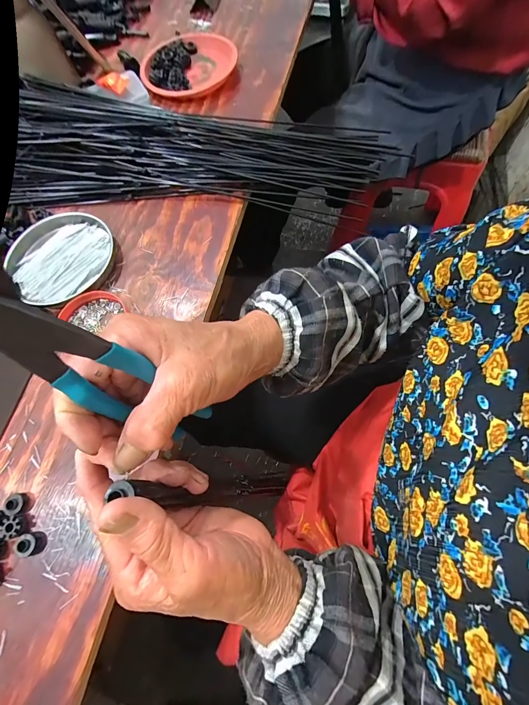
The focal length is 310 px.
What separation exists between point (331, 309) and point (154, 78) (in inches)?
21.24

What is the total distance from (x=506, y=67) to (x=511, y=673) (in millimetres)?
813

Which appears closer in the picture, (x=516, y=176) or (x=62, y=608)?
(x=62, y=608)

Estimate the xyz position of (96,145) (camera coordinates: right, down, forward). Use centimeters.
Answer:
(-22.1, -27.2, 41.3)

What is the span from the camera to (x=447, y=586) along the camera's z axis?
179mm

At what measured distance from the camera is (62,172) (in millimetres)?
422

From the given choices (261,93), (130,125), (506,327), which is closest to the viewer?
(506,327)

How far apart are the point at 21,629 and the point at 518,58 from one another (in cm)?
101.3

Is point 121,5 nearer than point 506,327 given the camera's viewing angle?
No

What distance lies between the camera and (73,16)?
0.55 m

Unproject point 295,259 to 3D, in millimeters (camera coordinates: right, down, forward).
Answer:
(136, -413, 1395)

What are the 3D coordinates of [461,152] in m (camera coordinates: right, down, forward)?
(0.471, -0.478, 0.751)

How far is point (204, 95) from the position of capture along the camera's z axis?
48.9 cm

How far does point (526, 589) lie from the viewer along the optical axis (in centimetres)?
14.2

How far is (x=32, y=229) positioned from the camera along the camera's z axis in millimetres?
405

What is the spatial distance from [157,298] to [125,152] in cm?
20.8

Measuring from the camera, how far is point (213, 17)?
1.910 ft

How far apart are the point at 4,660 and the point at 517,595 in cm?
37.8

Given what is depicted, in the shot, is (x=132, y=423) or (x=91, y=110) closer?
(x=132, y=423)

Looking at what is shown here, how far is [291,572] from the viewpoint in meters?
0.21

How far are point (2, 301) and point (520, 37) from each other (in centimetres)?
80.4

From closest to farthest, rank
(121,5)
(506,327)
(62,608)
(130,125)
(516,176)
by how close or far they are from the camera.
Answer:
(506,327)
(62,608)
(130,125)
(121,5)
(516,176)

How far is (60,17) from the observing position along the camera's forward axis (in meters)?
0.43
